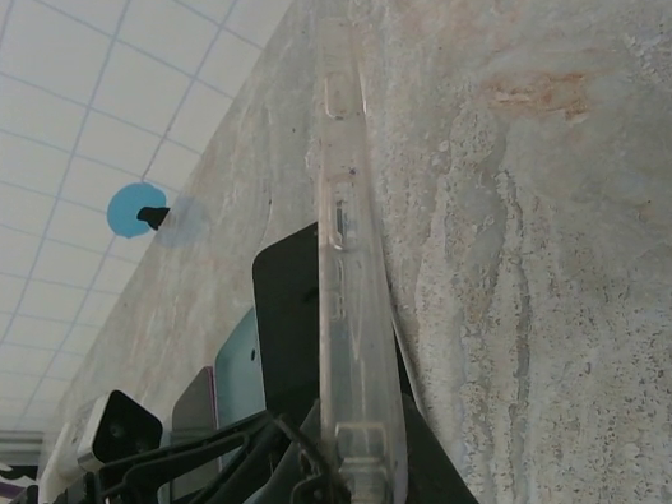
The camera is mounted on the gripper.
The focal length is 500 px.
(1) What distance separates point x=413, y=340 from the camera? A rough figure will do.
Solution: 22 cm
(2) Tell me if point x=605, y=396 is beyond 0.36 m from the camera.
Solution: no
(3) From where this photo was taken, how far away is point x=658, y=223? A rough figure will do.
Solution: 14 cm
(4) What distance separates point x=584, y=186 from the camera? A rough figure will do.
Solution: 17 cm
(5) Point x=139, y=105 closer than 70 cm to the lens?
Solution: yes
